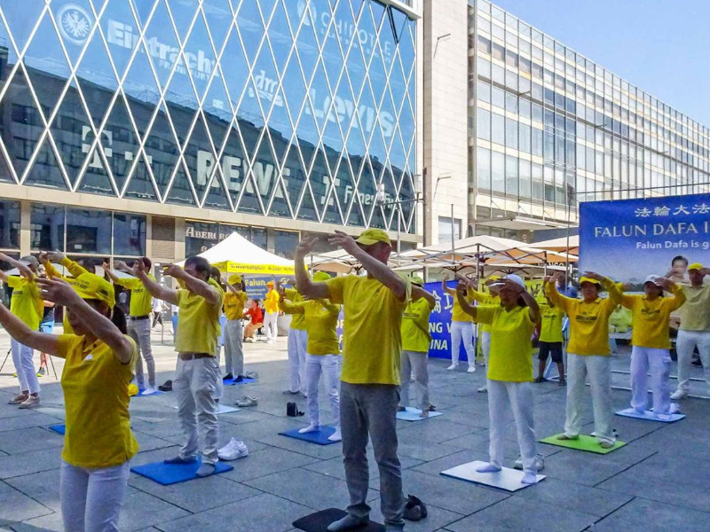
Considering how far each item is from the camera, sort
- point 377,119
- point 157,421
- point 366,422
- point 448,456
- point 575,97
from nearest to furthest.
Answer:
point 366,422 < point 448,456 < point 157,421 < point 377,119 < point 575,97

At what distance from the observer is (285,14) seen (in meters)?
32.4

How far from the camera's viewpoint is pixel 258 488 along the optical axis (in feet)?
18.6

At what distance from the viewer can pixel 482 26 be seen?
133ft

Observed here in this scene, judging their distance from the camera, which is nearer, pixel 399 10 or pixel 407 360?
pixel 407 360

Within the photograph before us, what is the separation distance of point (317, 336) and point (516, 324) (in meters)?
2.66

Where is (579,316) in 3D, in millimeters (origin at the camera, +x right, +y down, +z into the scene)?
(2585, 589, 7468)

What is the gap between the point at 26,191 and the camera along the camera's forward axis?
75.4 feet

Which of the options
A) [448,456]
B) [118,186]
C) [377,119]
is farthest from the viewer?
[377,119]

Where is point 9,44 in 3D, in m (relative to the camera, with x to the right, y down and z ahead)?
(-12.45, -7.98, 23.26)

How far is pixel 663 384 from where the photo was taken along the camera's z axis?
8738 mm

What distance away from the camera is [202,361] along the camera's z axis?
6.18 meters

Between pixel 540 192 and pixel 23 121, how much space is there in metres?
31.8

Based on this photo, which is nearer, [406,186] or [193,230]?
[193,230]

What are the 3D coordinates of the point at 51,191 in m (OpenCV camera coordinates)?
(-11.12, -2.72, 23.69)

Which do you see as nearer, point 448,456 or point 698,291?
point 448,456

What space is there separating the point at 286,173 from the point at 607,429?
26.7 metres

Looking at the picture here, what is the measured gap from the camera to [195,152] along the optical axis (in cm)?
2859

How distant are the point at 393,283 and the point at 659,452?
4.52 meters

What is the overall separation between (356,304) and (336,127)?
31095 mm

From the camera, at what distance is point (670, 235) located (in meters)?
10.4

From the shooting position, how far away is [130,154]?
86.8ft

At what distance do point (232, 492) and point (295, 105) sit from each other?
2922cm
